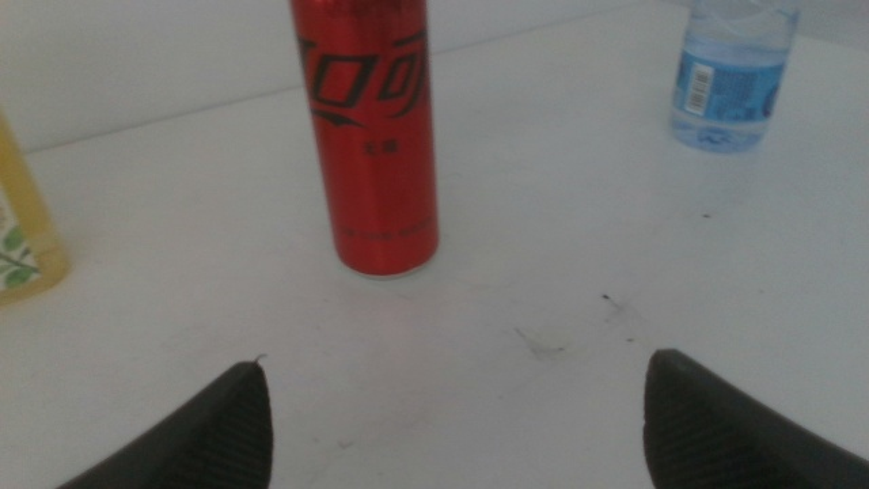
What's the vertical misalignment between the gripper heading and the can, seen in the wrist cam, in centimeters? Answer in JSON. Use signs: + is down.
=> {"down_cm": -0.9}
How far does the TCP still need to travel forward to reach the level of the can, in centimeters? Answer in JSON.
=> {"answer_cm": 17.0}
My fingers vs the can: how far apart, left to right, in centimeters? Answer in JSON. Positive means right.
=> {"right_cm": -3.3}
